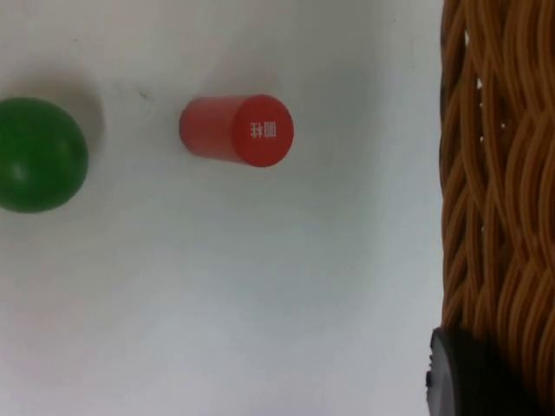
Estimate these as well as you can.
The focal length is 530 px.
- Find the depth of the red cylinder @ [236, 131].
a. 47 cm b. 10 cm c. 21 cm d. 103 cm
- c. 21 cm
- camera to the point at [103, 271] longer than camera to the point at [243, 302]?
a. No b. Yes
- a. No
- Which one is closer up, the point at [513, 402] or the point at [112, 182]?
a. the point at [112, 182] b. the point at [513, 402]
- b. the point at [513, 402]
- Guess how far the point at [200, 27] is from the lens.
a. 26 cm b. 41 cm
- a. 26 cm
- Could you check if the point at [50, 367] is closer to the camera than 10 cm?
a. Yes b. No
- b. No
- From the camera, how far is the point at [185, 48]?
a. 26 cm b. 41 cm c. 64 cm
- a. 26 cm
